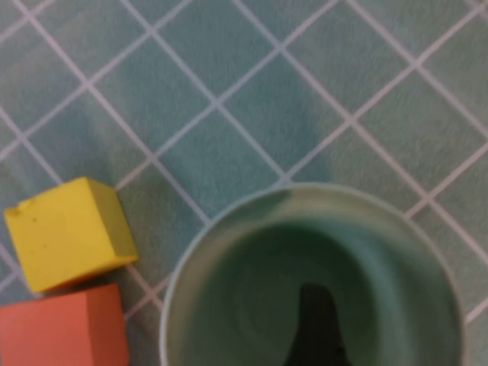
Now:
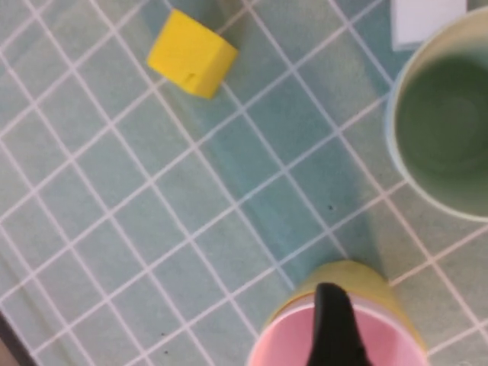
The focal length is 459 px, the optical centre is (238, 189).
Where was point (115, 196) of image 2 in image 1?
out of view
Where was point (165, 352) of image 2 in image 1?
out of view
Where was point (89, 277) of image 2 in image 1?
out of view
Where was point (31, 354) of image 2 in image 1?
out of view
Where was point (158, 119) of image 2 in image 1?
out of view
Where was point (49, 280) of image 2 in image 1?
out of view
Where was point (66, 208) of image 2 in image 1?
out of view
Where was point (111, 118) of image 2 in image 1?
out of view
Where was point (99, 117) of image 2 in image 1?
out of view
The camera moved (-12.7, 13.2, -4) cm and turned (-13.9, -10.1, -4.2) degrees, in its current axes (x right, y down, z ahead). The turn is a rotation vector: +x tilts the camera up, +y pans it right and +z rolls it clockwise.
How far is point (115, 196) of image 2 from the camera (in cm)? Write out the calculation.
In image 1: out of view, so can't triangulate
Depth by eye ~ 32.3 cm
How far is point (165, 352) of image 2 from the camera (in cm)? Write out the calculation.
In image 1: out of view, so can't triangulate
Depth by eye ~ 33.0 cm
